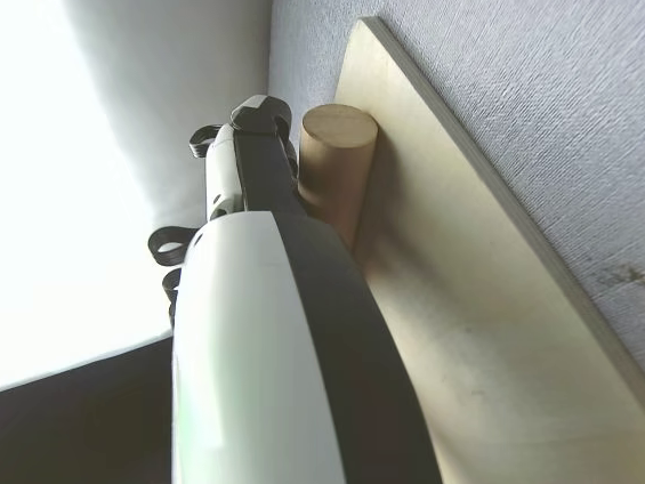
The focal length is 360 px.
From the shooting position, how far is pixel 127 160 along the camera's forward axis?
25.0 centimetres

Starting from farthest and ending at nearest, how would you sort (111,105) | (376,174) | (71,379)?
(71,379), (111,105), (376,174)

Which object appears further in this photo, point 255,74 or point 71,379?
point 71,379

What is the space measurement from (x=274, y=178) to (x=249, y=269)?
4.5 centimetres

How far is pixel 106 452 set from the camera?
503mm

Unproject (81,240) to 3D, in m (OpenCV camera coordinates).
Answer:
(-0.191, -0.001, 0.289)

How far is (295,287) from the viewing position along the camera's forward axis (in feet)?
0.21

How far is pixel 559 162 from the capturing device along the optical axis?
8.0 cm

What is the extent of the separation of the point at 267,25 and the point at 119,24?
7.7cm

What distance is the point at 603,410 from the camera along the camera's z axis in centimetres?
7.8

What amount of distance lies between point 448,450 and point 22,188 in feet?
0.97

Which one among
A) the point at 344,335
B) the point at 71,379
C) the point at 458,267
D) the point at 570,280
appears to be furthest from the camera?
the point at 71,379

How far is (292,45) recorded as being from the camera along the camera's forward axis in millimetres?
188

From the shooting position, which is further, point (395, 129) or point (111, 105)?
point (111, 105)

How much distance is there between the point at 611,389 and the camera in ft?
0.25

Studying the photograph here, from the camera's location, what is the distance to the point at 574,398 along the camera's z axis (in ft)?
0.28

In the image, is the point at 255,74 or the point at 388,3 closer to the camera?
the point at 388,3

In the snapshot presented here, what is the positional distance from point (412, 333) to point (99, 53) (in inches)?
8.36

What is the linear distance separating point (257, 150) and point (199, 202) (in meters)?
0.21

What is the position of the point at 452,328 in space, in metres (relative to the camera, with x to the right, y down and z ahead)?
(0.046, 0.031, 0.124)

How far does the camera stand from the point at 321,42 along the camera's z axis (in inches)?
6.41

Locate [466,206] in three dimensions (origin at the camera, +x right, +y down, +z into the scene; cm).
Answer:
(4.1, -1.0, 10.3)
